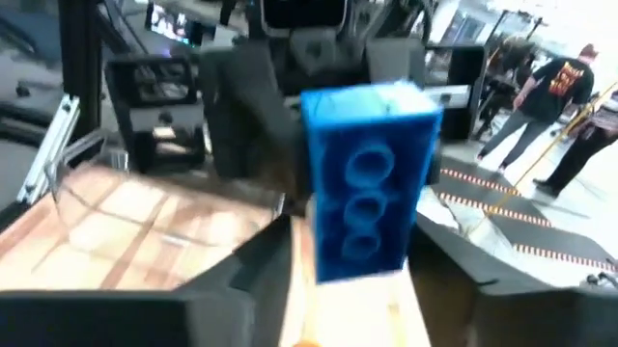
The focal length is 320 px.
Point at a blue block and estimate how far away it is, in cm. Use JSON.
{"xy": [372, 123], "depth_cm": 7.2}
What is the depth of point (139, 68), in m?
0.15
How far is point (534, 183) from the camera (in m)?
3.99
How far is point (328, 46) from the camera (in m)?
0.16
